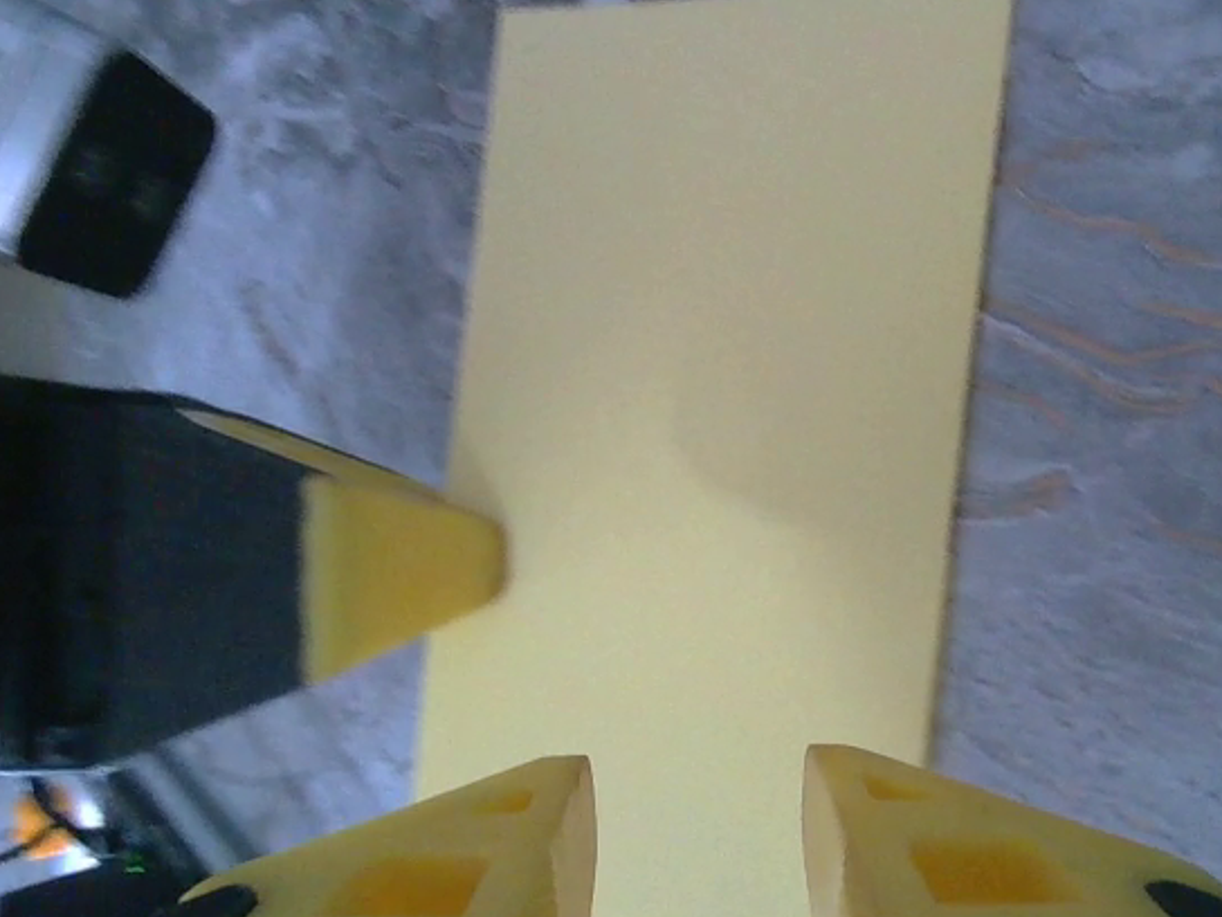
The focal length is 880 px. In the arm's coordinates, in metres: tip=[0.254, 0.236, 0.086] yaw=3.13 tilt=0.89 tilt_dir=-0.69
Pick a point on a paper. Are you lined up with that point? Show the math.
Paper: pixel (724, 313)
Going straight down, the gripper lands at: (996, 691)
Offset right in the picture ≈ -0.054 m
Offset up in the picture ≈ 0.071 m
Picture right, in the arm's axes = (cos(yaw), sin(yaw)) = (cos(3.13), sin(3.13)) = (-1.000, 0.012)
Picture up, in the arm's axes = (-sin(yaw), cos(yaw)) = (-0.012, -1.000)
Move = offset right · picture right + offset up · picture up = -0.054 · (-1.000, 0.012) + 0.071 · (-0.012, -1.000) = (0.053, -0.072) m
New position = tip + move = (0.254, 0.236) + (0.053, -0.072) = (0.307, 0.164) m
Length of the move = √(0.053² + (-0.072)²) = 0.089 m
Lined up (within 0.02 m)? 0.089 ≥ 0.02, so no
